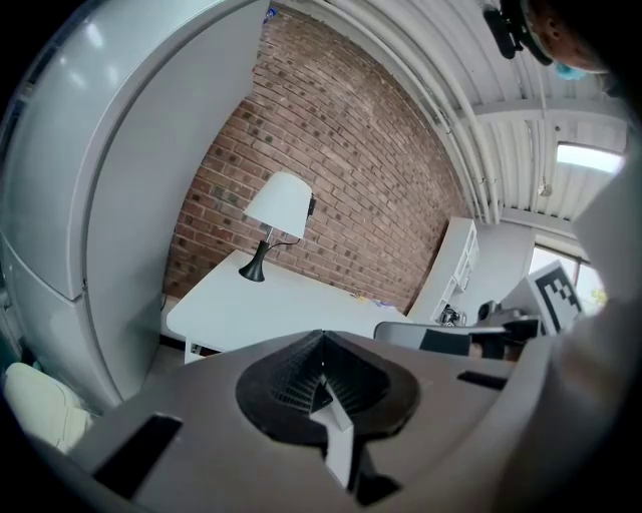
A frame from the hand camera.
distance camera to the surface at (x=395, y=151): 99.5 centimeters
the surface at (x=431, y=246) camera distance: 153.2 centimeters
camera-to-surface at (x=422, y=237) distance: 140.0 centimeters
